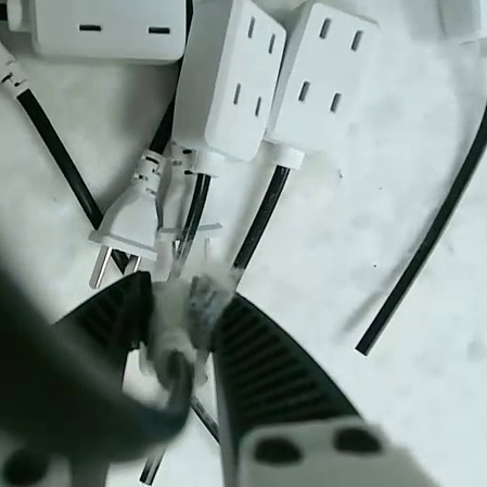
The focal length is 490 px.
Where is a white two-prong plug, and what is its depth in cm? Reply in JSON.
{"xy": [188, 306], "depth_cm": 12.1}
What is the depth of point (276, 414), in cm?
8.7
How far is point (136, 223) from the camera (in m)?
0.173
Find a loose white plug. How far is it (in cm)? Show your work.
Position in the image: (128, 223)
Edges: (104, 217), (158, 223)
Size in the image = √((158 − 104)² + (223 − 217)²) = 54 px
Real size ≈ 1.9 cm
Depth = focal length × real size ÷ size in the image = 490 × 1.9 ÷ 54 = 17.2 cm
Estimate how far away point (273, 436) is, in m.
0.079
